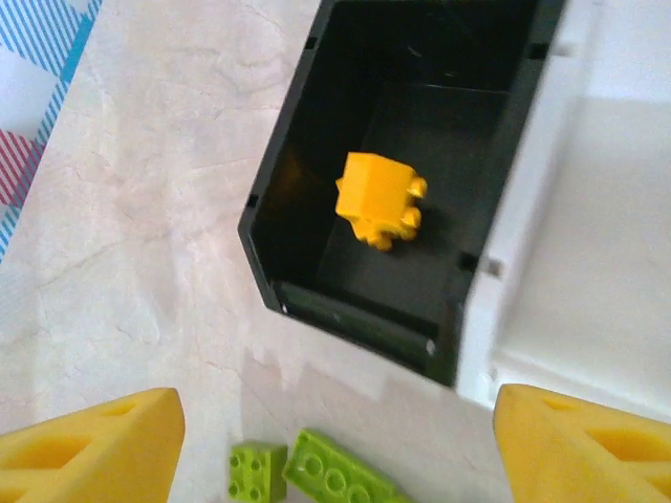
[request] what is distance of point (570,320) to the camera
Report lengths in centimetres. A rough figure will do.
[reply] 20
[request] Tell me if point (65,319) is beyond 80 centimeters from the camera. (yes/no)
[reply] no
[request] depth from camera for point (371,482)
Report lengths in centimetres. A rough figure will do.
[reply] 23
[request] What is the true 3D distance from point (294,392) to point (423,18)? Report lengths in centimetres. A rough figure will do.
[reply] 23
